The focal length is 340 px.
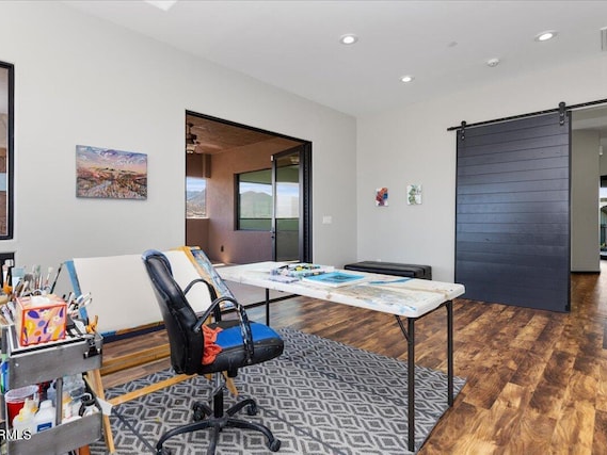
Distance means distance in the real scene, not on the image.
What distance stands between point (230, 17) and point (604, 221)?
11596 millimetres

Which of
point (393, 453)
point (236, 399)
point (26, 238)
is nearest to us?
point (393, 453)

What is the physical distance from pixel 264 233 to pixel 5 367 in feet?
23.3

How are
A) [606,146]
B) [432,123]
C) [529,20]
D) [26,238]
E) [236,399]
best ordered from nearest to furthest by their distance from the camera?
1. [236,399]
2. [26,238]
3. [529,20]
4. [432,123]
5. [606,146]

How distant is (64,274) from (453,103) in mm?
5570

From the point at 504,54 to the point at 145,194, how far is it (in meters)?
4.38

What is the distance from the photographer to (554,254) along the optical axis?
15.0ft

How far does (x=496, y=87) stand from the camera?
499 cm

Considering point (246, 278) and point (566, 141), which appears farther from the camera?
point (566, 141)

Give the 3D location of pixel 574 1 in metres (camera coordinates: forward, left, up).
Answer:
(3.08, -2.38, 1.99)

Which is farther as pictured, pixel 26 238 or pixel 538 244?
pixel 538 244

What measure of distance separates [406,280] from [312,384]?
3.45 feet

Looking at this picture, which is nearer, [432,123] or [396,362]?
[396,362]

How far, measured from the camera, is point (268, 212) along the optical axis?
342 inches

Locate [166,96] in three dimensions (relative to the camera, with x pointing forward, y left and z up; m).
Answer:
(3.71, 1.50, 1.44)

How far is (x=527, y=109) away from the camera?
4.75 meters

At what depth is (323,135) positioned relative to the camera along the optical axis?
5.81 metres

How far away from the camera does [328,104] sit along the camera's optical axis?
19.0ft

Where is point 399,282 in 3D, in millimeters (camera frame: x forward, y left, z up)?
(2413, -669, -387)

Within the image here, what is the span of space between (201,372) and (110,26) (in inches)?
134

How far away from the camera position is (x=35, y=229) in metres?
2.85

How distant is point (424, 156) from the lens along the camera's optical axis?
569cm

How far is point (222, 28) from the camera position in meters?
3.42
